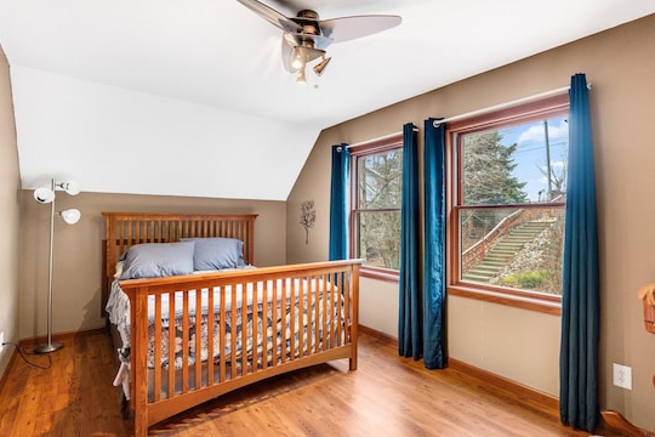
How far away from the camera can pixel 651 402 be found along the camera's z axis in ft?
6.50

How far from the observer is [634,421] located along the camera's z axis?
2.05m

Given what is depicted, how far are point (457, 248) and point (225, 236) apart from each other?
2.92m

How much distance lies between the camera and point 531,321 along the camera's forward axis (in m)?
2.51

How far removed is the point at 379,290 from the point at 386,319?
305 millimetres

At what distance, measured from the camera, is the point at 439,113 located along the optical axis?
3150 mm

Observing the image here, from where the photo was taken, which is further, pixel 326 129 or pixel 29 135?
pixel 326 129

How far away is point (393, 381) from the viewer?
282 cm

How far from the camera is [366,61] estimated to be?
8.58 feet

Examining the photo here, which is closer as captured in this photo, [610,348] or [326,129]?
[610,348]

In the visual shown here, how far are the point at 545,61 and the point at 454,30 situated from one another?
78 centimetres

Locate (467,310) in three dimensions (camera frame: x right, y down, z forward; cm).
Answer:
(116, 75, 293)

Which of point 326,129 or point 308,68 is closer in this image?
point 308,68

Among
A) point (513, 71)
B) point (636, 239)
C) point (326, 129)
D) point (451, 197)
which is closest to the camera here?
point (636, 239)

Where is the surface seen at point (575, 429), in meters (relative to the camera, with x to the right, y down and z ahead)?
(1.52, 1.28, 2.16)

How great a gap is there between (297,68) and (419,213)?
1776 mm

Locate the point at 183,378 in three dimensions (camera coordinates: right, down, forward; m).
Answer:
(-0.88, 0.98, 2.23)

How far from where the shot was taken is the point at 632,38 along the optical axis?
2.06 metres

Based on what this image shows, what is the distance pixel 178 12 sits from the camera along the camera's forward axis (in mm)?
2003

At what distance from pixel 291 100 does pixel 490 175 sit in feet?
6.35

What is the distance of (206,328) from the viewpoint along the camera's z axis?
2445 mm

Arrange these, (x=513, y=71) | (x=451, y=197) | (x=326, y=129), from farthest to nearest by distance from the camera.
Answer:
(x=326, y=129) > (x=451, y=197) > (x=513, y=71)

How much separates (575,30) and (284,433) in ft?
9.88
